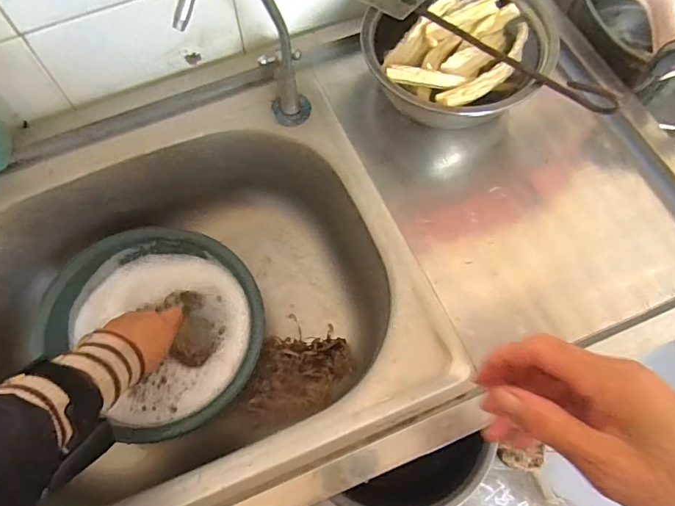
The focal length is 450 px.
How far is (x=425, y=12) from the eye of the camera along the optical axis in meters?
0.469

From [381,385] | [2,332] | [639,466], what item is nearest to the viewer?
[639,466]

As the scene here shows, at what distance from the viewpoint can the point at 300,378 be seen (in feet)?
1.637

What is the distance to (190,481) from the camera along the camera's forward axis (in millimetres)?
348

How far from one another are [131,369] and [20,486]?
0.135 meters

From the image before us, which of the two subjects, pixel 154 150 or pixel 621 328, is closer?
pixel 621 328

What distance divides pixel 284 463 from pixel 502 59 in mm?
421

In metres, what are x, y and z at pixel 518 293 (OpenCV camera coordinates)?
(0.166, 0.039, 0.425)

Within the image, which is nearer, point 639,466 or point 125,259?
point 639,466

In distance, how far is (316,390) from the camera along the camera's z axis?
0.498 metres

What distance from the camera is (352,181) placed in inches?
18.50

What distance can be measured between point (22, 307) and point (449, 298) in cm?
47.2

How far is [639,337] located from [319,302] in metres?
0.329

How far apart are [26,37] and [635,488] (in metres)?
0.553

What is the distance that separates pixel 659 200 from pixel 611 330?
158 millimetres

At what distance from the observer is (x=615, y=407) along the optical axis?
208 millimetres

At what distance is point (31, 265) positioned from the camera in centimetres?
49.7

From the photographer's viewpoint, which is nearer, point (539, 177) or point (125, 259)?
point (539, 177)

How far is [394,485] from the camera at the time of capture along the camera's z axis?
2.100 feet

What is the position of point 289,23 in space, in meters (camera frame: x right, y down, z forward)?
(-0.053, -0.240, 0.498)

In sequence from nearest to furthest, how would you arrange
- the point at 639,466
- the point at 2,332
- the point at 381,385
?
the point at 639,466 < the point at 381,385 < the point at 2,332

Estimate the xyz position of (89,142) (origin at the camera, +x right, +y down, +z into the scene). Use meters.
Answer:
(-0.264, -0.115, 0.474)

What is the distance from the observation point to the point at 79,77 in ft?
1.535
